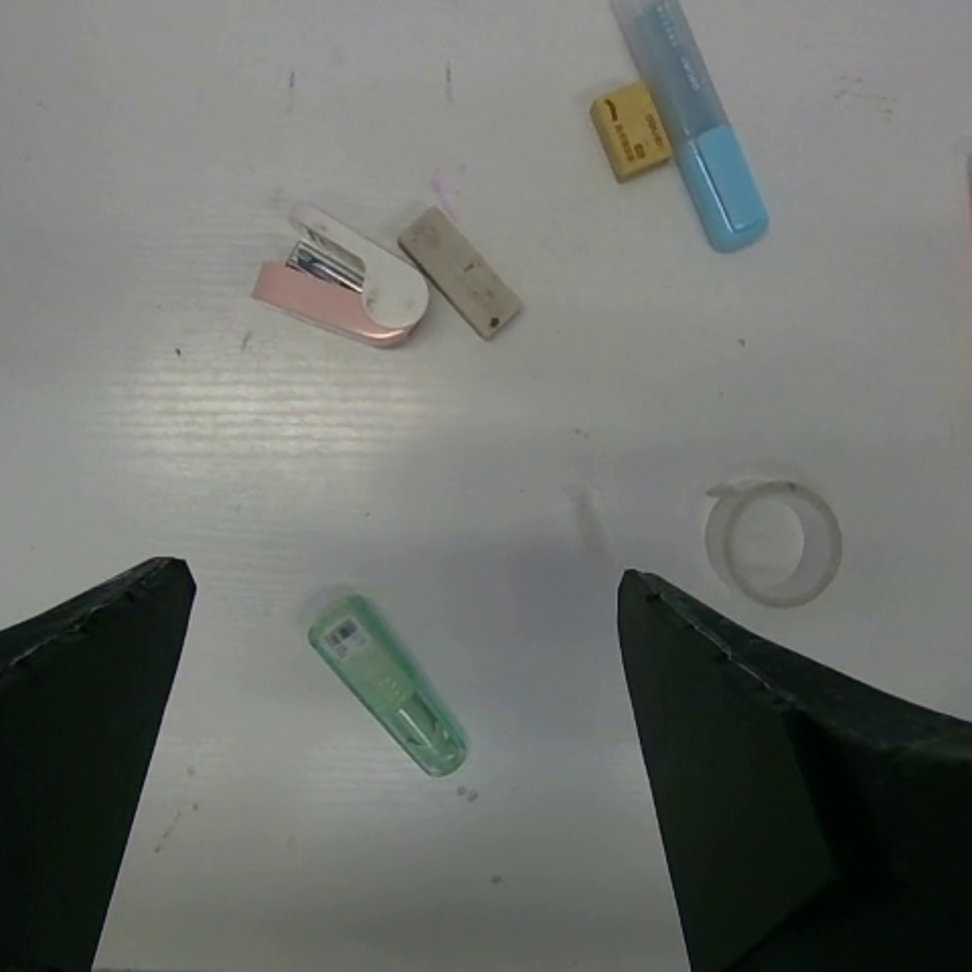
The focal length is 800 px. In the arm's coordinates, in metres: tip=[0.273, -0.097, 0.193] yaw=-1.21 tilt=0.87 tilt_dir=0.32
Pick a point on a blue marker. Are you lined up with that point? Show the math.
Blue marker: at (695, 128)
Going straight down, the gripper lands at: (395, 528)
Offset right in the picture ≈ 0.117 m
Offset up in the picture ≈ 0.161 m
Picture right, in the arm's axes = (cos(yaw), sin(yaw)) = (cos(-1.21), sin(-1.21)) = (0.353, -0.936)
Picture up, in the arm's axes = (-sin(yaw), cos(yaw)) = (0.936, 0.353)
Move = offset right · picture right + offset up · picture up = 0.117 · (0.353, -0.936) + 0.161 · (0.936, 0.353) = (0.192, -0.053) m
Goal = tip + move = (0.273, -0.097) + (0.192, -0.053) = (0.465, -0.150) m
Distance to move = √(0.192² + (-0.053)²) = 0.199 m
Lined up (within 0.02 m)? 0.199 ≥ 0.02, so no
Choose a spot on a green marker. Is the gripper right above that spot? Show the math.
Green marker: at (385, 685)
Going straight down, the gripper lands at: (395, 528)
Offset right in the picture ≈ -0.002 m
Offset up in the picture ≈ -0.063 m
Picture right, in the arm's axes = (cos(yaw), sin(yaw)) = (cos(-1.21), sin(-1.21)) = (0.353, -0.936)
Picture up, in the arm's axes = (-sin(yaw), cos(yaw)) = (0.936, 0.353)
Move = offset right · picture right + offset up · picture up = -0.002 · (0.353, -0.936) + (-0.063) · (0.936, 0.353) = (-0.060, -0.020) m
Goal = tip + move = (0.273, -0.097) + (-0.060, -0.020) = (0.213, -0.117) m
Distance to move = √((-0.060)² + (-0.020)²) = 0.063 m
Lined up (within 0.02 m)? 0.063 ≥ 0.02, so no
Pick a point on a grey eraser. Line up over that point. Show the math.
Grey eraser: at (460, 298)
Going straight down, the gripper lands at: (395, 528)
Offset right in the picture ≈ 0.025 m
Offset up in the picture ≈ 0.093 m
Picture right, in the arm's axes = (cos(yaw), sin(yaw)) = (cos(-1.21), sin(-1.21)) = (0.353, -0.936)
Picture up, in the arm's axes = (-sin(yaw), cos(yaw)) = (0.936, 0.353)
Move = offset right · picture right + offset up · picture up = 0.025 · (0.353, -0.936) + 0.093 · (0.936, 0.353) = (0.096, 0.009) m
Goal = tip + move = (0.273, -0.097) + (0.096, 0.009) = (0.369, -0.088) m
Distance to move = √(0.096² + 0.009²) = 0.096 m
Lined up before moving (within 0.02 m)? 0.096 ≥ 0.02, so no
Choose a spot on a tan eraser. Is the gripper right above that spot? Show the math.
Tan eraser: at (632, 134)
Going straight down, the gripper lands at: (395, 528)
Offset right in the picture ≈ 0.093 m
Offset up in the picture ≈ 0.158 m
Picture right, in the arm's axes = (cos(yaw), sin(yaw)) = (cos(-1.21), sin(-1.21)) = (0.353, -0.936)
Picture up, in the arm's axes = (-sin(yaw), cos(yaw)) = (0.936, 0.353)
Move = offset right · picture right + offset up · picture up = 0.093 · (0.353, -0.936) + 0.158 · (0.936, 0.353) = (0.181, -0.031) m
Goal = tip + move = (0.273, -0.097) + (0.181, -0.031) = (0.454, -0.128) m
Distance to move = √(0.181² + (-0.031)²) = 0.184 m
Lined up (within 0.02 m)? 0.184 ≥ 0.02, so no
